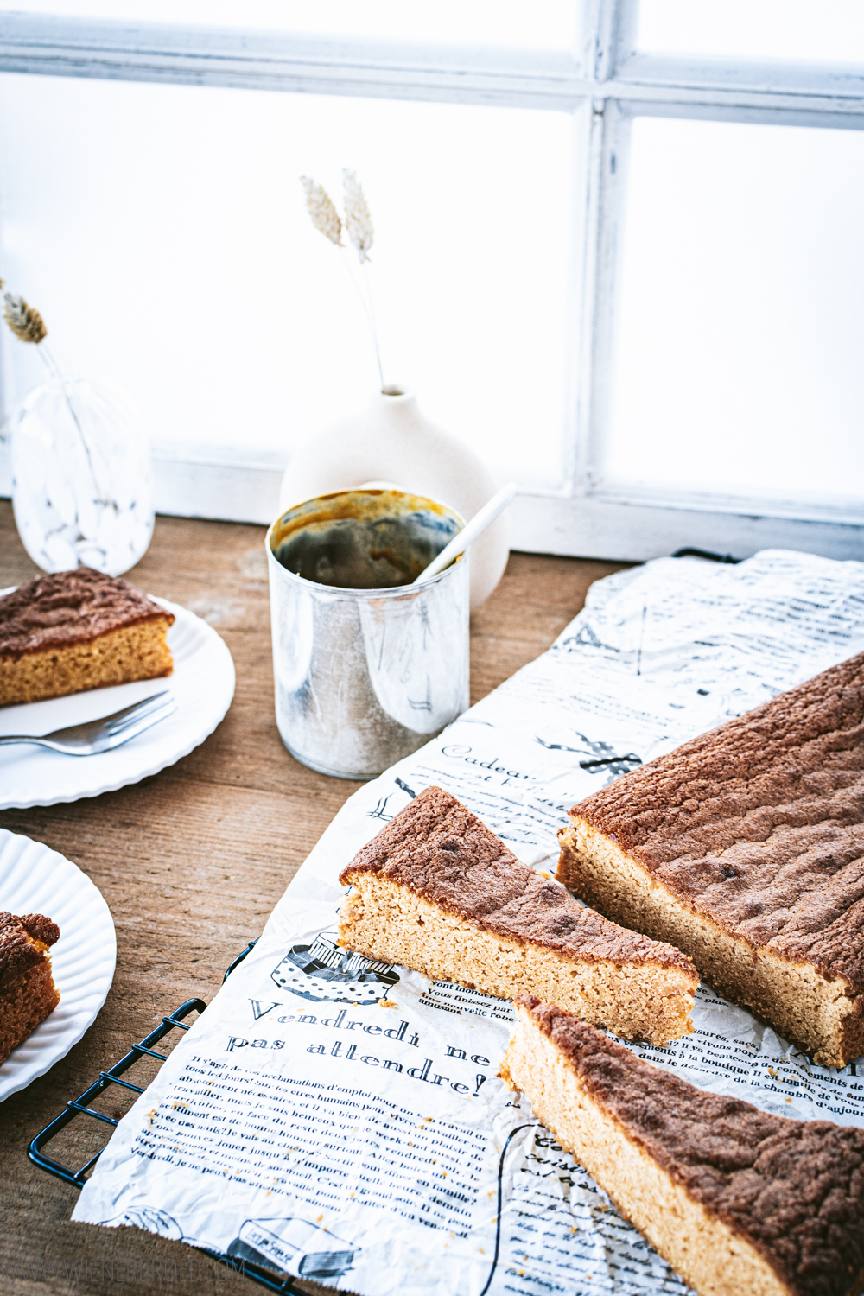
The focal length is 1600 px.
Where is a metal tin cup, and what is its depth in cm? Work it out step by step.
Position in the image: (365, 627)
Edge pixels: (363, 778), (368, 490)
Span in pixels = √((368 - 363)² + (778 - 490)²) = 288 px
True span ≈ 11.5 cm
Distance = focal length × true span / span in pixels = 1600 × 11.5 / 288 = 63.9 cm
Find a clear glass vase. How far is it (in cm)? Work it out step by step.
Position in the image: (80, 476)
Edge pixels: (67, 380), (93, 567)
Span in pixels = √((93 - 67)² + (567 - 380)²) = 189 px
True span ≈ 9.0 cm
Distance = focal length × true span / span in pixels = 1600 × 9.0 / 189 = 76.2 cm
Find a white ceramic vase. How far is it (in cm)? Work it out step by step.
Position in the image: (403, 468)
Edge pixels: (318, 432), (506, 525)
Span in pixels = √((506 - 318)² + (525 - 432)²) = 210 px
True span ≈ 9.3 cm
Distance = focal length × true span / span in pixels = 1600 × 9.3 / 210 = 70.9 cm
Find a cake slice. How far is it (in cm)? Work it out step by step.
Position in the image: (505, 924)
Edge pixels: (355, 857), (689, 1013)
Span in pixels = √((689 - 355)² + (1013 - 857)²) = 369 px
True span ≈ 12.8 cm
Distance = focal length × true span / span in pixels = 1600 × 12.8 / 369 = 55.5 cm
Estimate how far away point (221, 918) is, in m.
0.597
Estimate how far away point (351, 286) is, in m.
0.773
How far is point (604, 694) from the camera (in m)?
0.679
